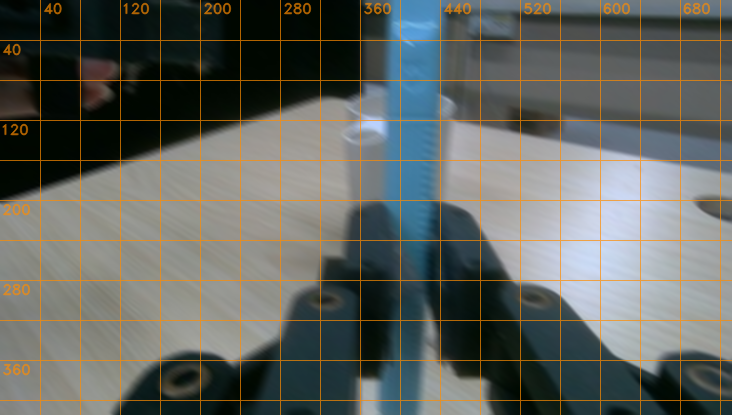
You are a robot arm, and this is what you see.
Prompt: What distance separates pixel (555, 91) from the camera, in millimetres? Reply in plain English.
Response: I'd estimate 1424 mm.

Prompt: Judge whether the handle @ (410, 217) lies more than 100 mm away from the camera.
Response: No.

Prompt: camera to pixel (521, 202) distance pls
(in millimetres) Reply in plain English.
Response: The depth is 353 mm.

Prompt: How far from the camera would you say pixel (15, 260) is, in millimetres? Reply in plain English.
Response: Around 306 mm.

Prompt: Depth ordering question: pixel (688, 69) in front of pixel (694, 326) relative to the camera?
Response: No.

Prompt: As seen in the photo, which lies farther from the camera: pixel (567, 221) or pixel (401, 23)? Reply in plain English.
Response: It's pixel (567, 221).

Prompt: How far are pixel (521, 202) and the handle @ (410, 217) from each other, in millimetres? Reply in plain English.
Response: Somewhere around 297 mm.

